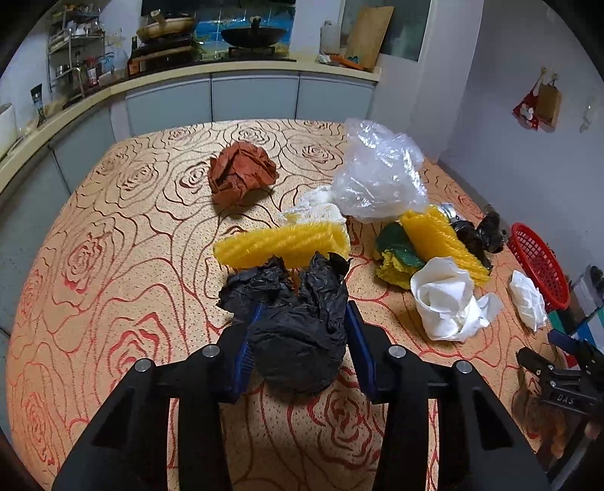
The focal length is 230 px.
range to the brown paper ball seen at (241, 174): 198 mm
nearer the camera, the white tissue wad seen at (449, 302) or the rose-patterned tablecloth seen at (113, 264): The white tissue wad
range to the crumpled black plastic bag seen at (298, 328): 87 mm
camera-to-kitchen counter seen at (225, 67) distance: 647 mm
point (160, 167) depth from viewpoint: 270 mm
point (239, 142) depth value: 232 mm
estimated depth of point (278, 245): 108 mm
